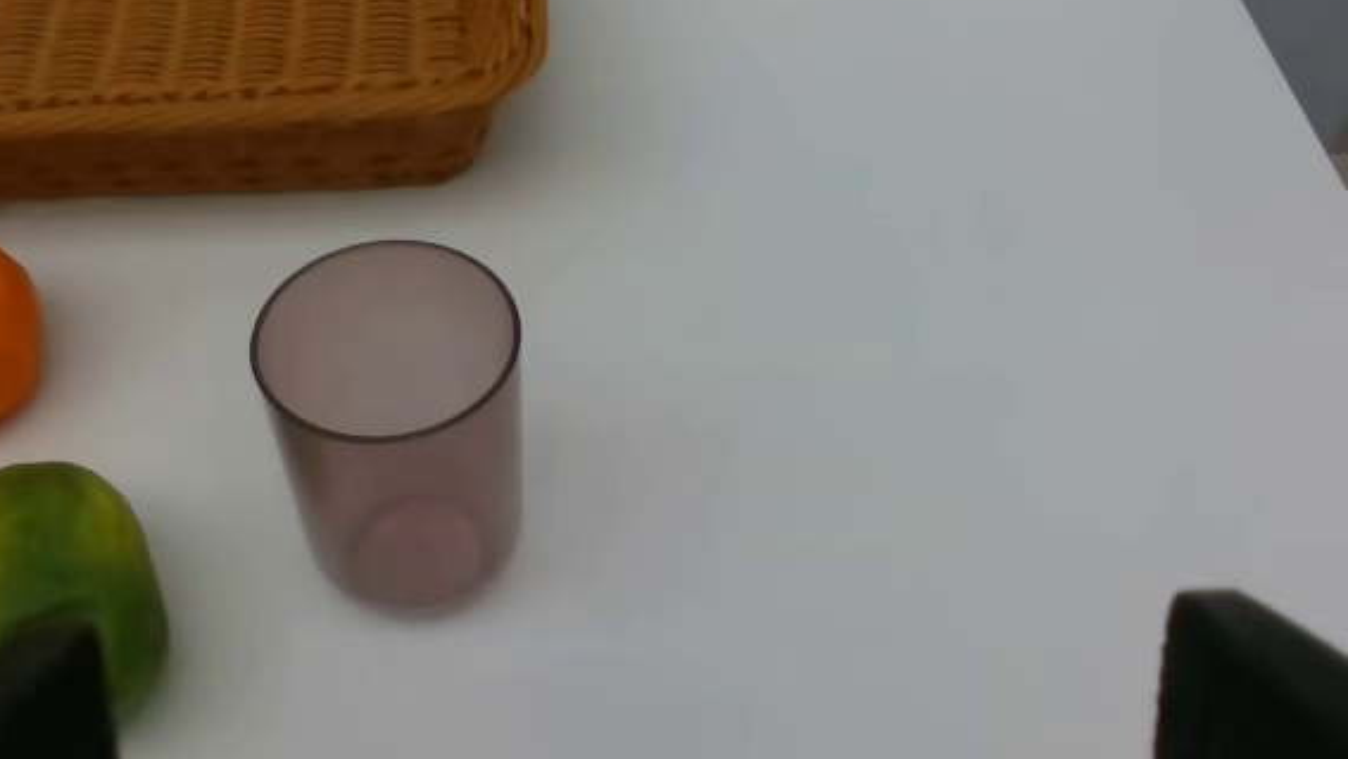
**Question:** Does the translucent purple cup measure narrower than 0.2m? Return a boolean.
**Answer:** True

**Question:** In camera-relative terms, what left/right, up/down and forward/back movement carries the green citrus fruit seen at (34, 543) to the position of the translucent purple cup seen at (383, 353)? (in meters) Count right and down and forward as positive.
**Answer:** (+0.085, -0.048, +0.035)

